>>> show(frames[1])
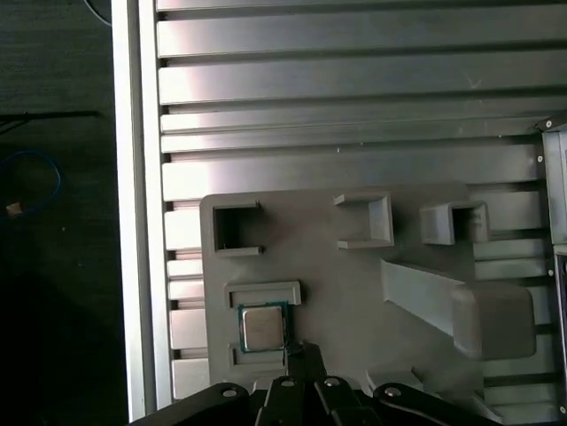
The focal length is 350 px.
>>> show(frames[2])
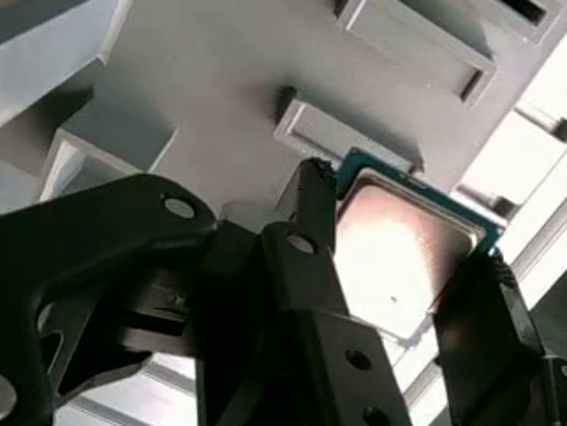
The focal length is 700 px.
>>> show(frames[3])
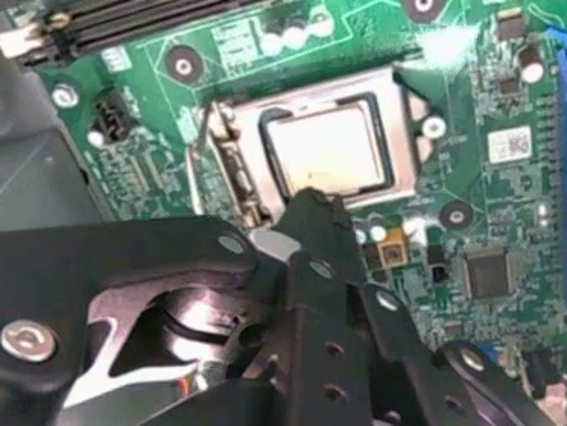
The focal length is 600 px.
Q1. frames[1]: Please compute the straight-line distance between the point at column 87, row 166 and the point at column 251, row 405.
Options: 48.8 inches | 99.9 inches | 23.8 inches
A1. 48.8 inches

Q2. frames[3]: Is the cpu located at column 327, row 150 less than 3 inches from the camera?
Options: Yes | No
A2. No

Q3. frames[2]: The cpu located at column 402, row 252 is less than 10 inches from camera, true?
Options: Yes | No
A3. Yes

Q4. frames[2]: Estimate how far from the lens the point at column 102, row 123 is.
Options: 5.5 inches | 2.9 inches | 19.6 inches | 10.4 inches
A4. 10.4 inches

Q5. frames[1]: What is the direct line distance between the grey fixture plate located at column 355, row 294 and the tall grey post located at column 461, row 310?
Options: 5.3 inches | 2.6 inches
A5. 5.3 inches

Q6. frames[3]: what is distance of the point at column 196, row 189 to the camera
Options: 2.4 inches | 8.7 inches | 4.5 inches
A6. 8.7 inches

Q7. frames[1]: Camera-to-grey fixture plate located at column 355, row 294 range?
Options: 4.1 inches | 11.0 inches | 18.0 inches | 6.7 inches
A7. 11.0 inches

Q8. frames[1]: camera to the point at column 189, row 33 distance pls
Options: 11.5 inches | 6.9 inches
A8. 11.5 inches

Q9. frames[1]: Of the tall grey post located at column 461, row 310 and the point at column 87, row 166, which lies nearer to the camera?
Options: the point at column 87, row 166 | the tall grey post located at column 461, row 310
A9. the tall grey post located at column 461, row 310

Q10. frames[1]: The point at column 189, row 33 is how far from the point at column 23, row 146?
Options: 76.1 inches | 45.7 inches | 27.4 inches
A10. 45.7 inches

